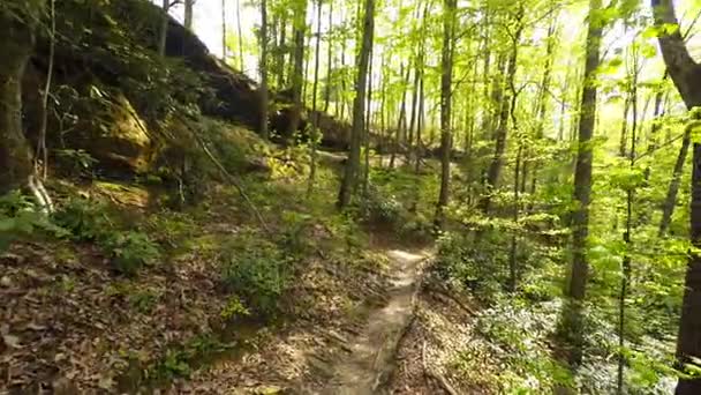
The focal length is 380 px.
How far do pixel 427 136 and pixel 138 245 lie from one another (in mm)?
24348

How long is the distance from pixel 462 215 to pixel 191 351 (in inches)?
320

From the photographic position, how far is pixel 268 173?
11.9 metres

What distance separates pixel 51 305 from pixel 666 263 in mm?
6222

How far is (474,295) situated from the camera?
8.66 m

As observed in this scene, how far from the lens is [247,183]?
1034cm

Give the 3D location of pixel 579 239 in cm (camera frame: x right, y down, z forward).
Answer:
(435, 80, 725)

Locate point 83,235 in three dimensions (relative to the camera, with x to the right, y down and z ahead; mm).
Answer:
(-3149, 442, 4500)

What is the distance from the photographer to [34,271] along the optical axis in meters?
3.74

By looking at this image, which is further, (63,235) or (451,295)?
(451,295)

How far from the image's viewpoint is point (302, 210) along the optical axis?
10078 millimetres

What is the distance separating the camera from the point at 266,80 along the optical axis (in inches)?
531

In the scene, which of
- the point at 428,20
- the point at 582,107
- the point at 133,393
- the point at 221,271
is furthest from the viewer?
the point at 428,20

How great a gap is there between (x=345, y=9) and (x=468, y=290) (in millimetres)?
13725

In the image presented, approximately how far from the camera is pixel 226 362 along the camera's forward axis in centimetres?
411

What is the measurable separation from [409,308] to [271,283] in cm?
258

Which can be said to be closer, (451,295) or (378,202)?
(451,295)

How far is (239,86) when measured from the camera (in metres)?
14.7

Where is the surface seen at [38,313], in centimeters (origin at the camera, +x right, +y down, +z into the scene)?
(-278, 103, 340)

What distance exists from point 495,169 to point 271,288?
30.9 feet

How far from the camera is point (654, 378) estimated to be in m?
3.97

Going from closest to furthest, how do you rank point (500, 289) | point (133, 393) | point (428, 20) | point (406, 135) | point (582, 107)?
point (133, 393)
point (582, 107)
point (500, 289)
point (428, 20)
point (406, 135)

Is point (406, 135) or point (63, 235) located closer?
point (63, 235)
